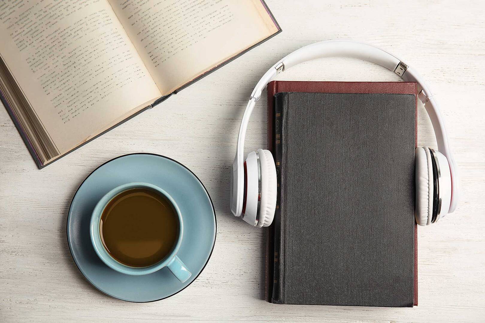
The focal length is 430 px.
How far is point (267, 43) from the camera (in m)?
0.463
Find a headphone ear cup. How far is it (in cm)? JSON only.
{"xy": [267, 188], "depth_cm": 39.8}
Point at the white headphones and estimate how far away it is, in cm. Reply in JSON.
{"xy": [426, 158], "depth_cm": 41.0}
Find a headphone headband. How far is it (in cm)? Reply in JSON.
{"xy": [353, 53], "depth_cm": 44.4}
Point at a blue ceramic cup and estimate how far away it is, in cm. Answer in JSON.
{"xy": [137, 270], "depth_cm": 39.6}
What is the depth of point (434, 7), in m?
0.469
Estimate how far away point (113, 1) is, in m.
0.433
